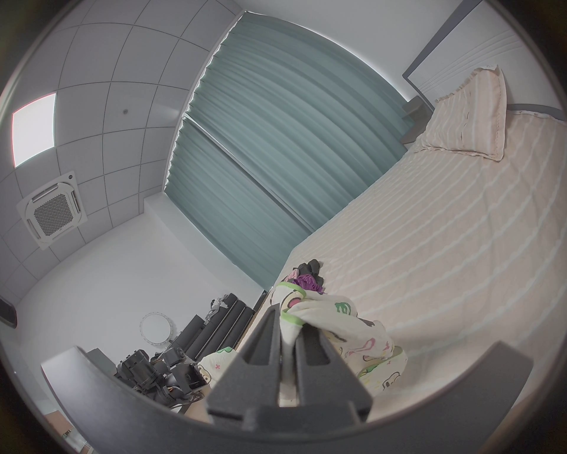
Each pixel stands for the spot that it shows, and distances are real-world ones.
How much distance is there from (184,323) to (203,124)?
2905 millimetres

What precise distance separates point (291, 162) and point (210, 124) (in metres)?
1.236

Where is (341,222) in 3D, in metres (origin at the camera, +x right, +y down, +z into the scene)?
(0.457, -0.035, 1.145)

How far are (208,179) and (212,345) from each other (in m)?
2.343

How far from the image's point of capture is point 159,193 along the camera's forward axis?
2.462 meters

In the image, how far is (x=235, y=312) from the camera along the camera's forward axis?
2171 mm

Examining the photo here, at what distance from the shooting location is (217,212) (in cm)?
227.6

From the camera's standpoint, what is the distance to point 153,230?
92.58 inches

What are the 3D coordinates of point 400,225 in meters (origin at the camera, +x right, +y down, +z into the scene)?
(0.475, -0.004, 0.524)

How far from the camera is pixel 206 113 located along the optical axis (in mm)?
1600

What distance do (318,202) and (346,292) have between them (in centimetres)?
127.5

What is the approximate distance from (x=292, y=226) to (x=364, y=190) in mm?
948

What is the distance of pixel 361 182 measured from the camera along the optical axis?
4.656 ft

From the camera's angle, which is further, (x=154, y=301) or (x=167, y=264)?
(x=167, y=264)

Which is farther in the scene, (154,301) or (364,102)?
(154,301)

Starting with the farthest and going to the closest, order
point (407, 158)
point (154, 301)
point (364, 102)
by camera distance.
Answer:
point (154, 301)
point (364, 102)
point (407, 158)

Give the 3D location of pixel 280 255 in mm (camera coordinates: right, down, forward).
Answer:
(-40, 422, 2237)

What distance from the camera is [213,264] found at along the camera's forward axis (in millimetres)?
2423

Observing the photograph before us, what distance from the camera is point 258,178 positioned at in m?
1.755

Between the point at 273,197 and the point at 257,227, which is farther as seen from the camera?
the point at 257,227

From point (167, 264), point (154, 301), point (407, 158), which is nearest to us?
point (407, 158)

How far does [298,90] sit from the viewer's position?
1206 millimetres

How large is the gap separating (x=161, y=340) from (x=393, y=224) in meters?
2.860
